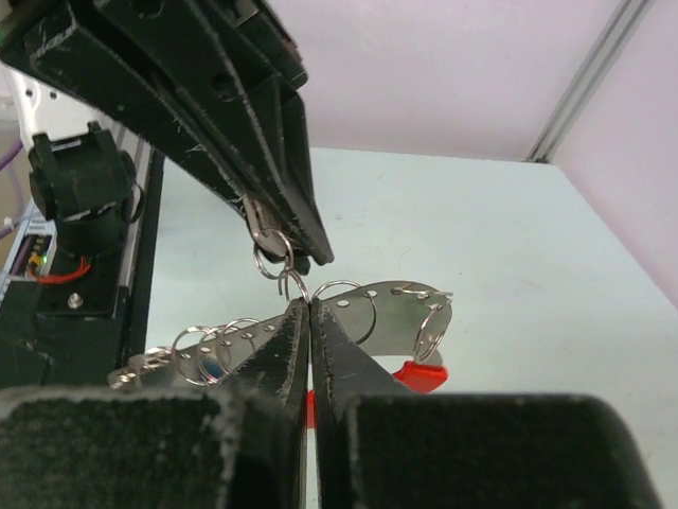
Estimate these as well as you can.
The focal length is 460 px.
Operator: Would you say the point at (105,263) sits under 30 centimetres away from the camera?
Robot: no
Operator: Is the point at (606,97) nearer the camera than the point at (430,227), or is it the reverse?
Robot: the point at (430,227)
Operator: Between the point at (546,60) and the point at (82,215), which is at greater depth?
Robot: the point at (546,60)
Operator: Find the distance between the point at (430,227) and the point at (96,118). Round it.
Robot: about 44 centimetres
